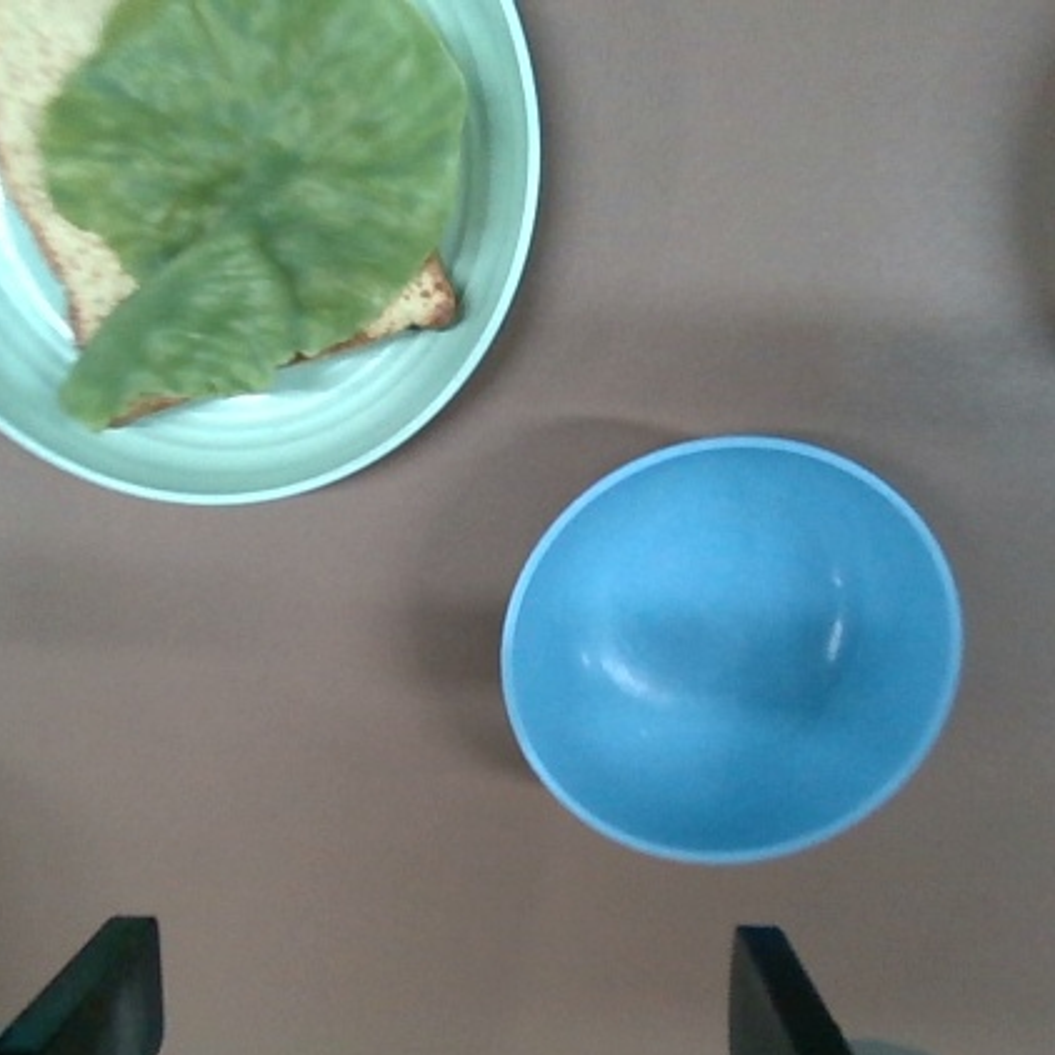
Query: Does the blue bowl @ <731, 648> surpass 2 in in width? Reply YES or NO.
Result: YES
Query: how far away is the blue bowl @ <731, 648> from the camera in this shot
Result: approx. 13.1 in
